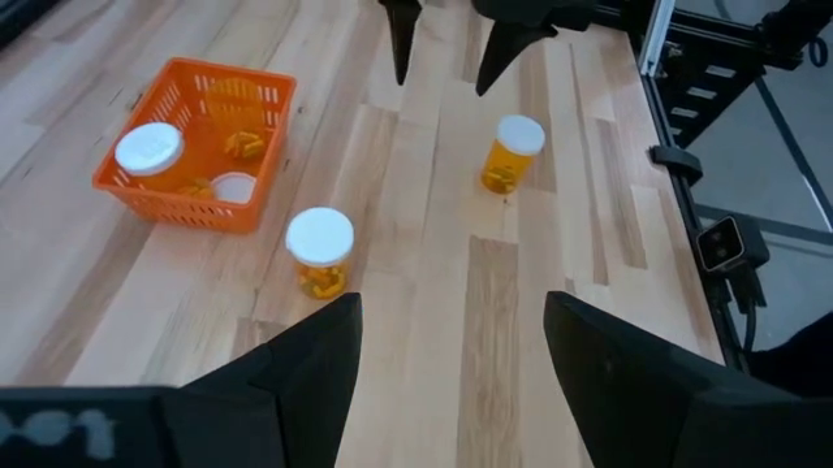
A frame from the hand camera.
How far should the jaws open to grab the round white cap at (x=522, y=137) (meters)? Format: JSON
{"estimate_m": 0.044}

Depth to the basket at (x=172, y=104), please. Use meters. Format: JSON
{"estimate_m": 0.369}

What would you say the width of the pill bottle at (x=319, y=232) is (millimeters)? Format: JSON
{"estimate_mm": 38}

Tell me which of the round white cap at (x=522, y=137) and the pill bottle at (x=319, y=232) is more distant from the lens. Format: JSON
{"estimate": "round white cap"}

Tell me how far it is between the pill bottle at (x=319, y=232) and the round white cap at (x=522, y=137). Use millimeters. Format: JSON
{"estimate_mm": 202}

